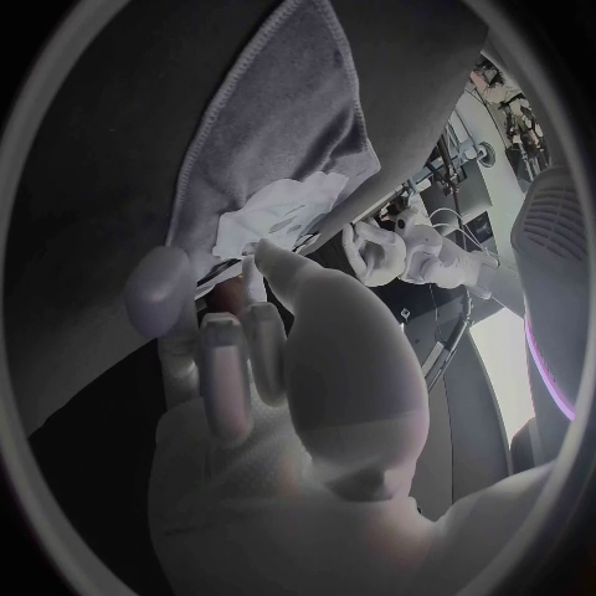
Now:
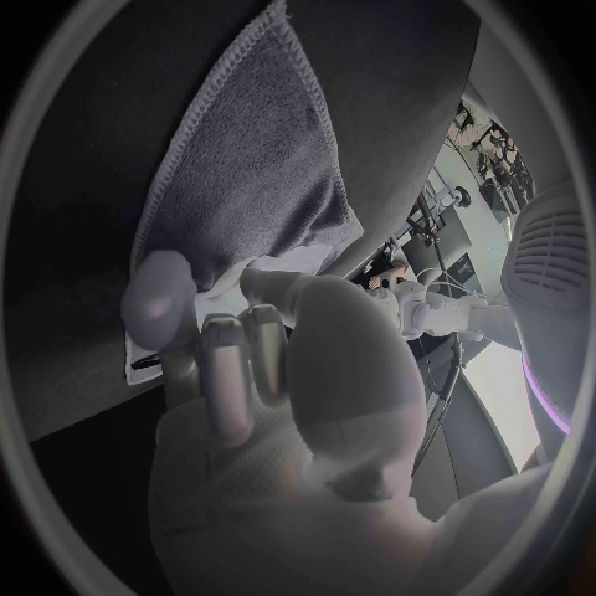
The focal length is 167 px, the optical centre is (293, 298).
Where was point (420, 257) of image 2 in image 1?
[437, 205]
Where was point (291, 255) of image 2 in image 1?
[312, 180]
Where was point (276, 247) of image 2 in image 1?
[299, 171]
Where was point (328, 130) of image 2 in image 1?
[350, 69]
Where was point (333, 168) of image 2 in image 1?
[354, 100]
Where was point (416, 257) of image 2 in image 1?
[434, 204]
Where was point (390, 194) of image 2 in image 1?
[408, 132]
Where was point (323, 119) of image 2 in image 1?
[347, 60]
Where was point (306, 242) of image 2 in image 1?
[326, 169]
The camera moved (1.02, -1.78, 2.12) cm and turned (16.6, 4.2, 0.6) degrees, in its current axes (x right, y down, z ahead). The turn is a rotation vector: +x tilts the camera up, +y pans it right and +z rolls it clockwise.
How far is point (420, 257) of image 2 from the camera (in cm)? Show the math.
Same point in image 1: (437, 205)
Lens distortion: too large to triangulate
Depth by eye: about 98.7 cm
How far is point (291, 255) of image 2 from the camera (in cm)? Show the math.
Same point in image 1: (312, 180)
Lens distortion: too large to triangulate
Depth by eye: about 18.6 cm
